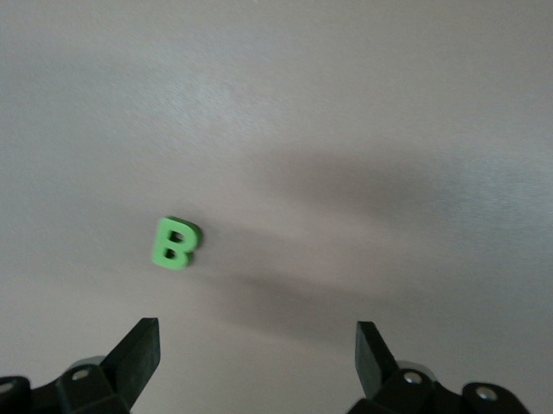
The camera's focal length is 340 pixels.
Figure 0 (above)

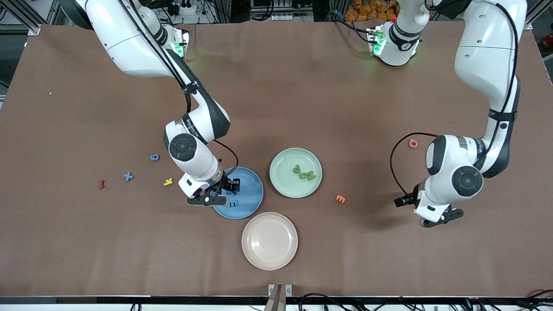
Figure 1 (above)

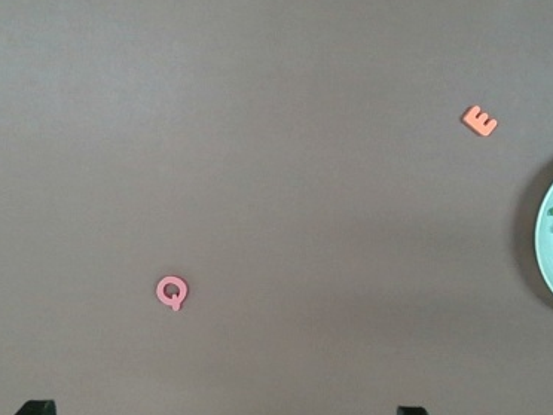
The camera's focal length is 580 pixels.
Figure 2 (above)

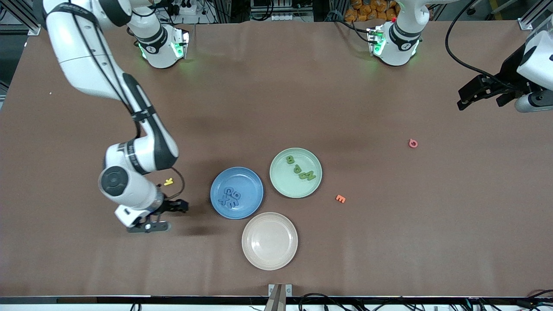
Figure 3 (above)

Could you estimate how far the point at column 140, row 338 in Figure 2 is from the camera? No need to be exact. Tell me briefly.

It's about 64 centimeters away.

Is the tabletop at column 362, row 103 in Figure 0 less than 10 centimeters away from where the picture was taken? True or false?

False.

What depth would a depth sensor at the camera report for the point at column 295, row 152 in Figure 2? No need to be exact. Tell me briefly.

Around 62 centimeters.

